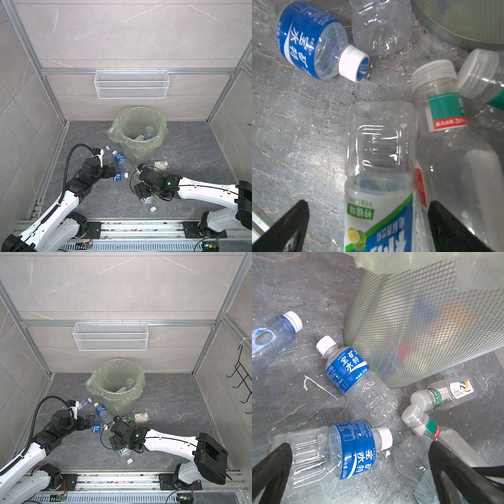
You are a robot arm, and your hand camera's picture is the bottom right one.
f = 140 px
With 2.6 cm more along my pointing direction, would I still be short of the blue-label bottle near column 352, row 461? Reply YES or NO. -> YES
